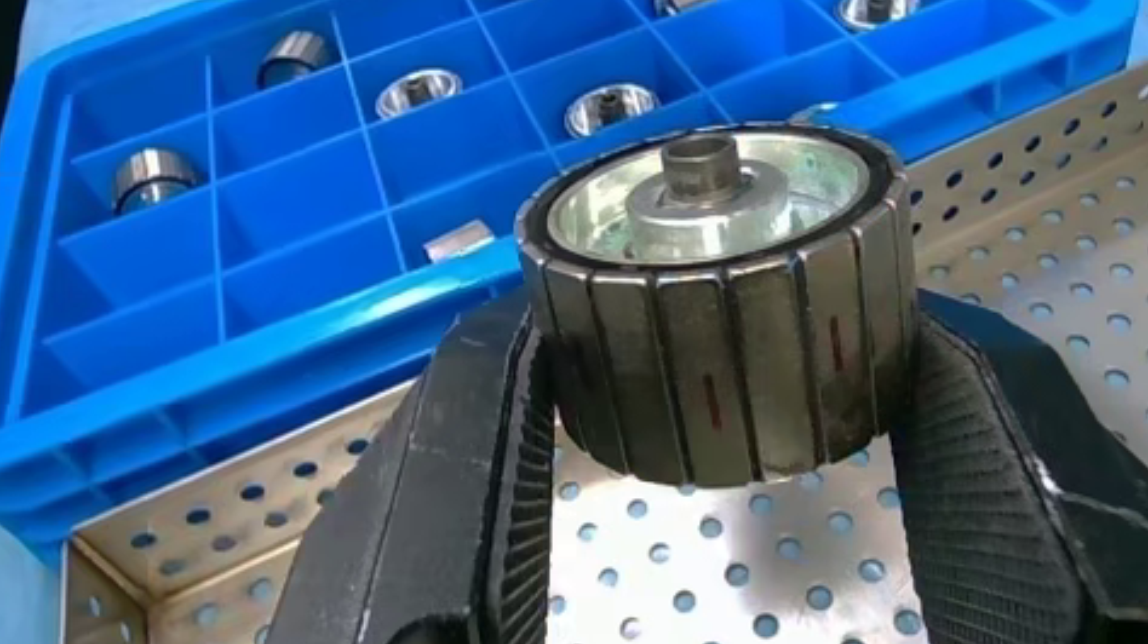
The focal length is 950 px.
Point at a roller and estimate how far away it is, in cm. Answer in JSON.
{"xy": [713, 291], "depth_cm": 7.6}
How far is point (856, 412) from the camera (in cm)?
8.3
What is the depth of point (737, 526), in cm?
24.4
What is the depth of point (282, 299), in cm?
29.7
